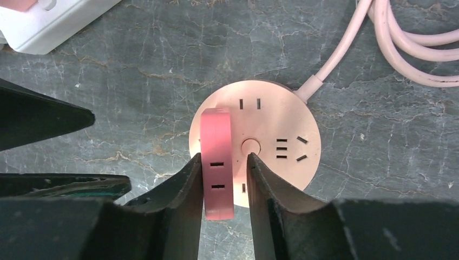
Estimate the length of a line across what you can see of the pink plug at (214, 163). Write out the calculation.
Physical size ≈ 1.6 cm
Edge pixels: (202, 164), (231, 163)
Size in the image = √((231 - 202)² + (164 - 163)²) = 29 px
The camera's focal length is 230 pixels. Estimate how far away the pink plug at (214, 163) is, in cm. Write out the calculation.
Depth = focal length × physical size / size in the image = 230 × 1.6 / 29 = 12.7 cm
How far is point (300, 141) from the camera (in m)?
0.163
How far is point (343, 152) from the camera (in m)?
0.190
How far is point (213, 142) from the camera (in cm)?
12.4
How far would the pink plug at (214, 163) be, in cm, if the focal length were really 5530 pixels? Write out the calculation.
Depth = focal length × physical size / size in the image = 5530 × 1.6 / 29 = 305.1 cm
